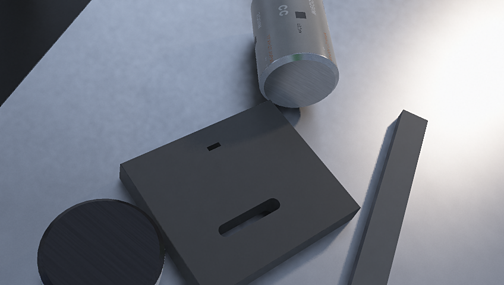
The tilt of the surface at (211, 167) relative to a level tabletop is 0°.
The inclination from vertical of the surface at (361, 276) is 90°.
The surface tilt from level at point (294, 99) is 90°.
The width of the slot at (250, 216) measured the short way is 1 cm.
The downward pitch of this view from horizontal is 52°.
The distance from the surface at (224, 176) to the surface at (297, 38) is 14 cm.
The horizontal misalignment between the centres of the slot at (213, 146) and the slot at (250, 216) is 7 cm.
